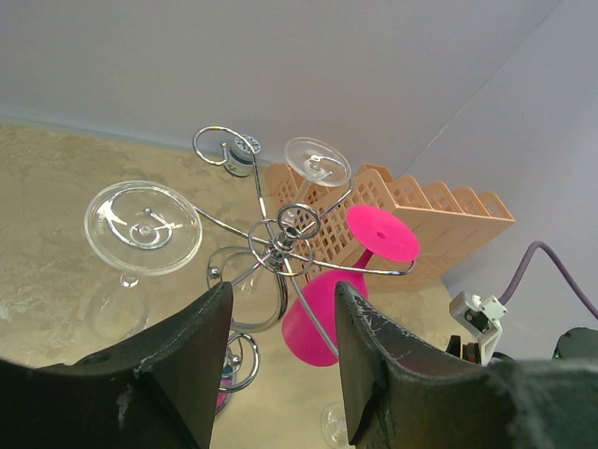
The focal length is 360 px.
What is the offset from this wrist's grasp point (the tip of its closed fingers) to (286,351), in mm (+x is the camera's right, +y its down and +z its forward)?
(-21, 179, 451)

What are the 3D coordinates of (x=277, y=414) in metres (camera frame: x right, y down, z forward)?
(-0.038, 0.274, 0.530)

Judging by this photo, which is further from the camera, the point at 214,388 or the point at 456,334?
the point at 456,334

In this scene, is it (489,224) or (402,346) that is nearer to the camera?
(402,346)

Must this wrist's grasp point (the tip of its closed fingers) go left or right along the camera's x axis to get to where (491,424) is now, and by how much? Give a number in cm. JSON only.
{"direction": "right", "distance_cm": 2.7}

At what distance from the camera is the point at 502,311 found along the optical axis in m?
0.377

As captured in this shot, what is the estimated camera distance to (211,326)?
0.108 m

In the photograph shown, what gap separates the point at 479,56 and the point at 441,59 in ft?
0.340

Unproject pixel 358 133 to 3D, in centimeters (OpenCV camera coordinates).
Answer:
(14.0, -24.2, 93.4)

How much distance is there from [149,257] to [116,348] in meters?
0.145

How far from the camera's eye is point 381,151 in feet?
3.356

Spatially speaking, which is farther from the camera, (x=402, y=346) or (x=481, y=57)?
(x=481, y=57)

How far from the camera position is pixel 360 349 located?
8.9 centimetres

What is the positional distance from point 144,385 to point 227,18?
26.79 inches

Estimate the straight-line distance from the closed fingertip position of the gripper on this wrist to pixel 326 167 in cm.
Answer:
21.6

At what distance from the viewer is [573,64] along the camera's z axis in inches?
29.64

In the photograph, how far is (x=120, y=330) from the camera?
49.8 cm

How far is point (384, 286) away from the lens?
0.776m

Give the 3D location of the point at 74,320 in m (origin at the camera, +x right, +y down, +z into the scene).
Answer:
(-0.305, 0.123, 0.478)

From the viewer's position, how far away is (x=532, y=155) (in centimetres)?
81.5

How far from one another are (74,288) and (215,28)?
18.70 inches

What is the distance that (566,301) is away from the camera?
29.40 inches

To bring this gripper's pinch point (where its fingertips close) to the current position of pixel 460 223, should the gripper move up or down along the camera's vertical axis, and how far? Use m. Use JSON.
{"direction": "up", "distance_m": 0.033}

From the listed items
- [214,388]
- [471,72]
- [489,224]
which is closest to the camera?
[214,388]

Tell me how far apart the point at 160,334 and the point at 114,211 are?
6.16 inches

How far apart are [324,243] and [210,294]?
1.734 ft

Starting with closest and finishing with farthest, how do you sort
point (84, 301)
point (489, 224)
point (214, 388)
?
point (214, 388) < point (84, 301) < point (489, 224)
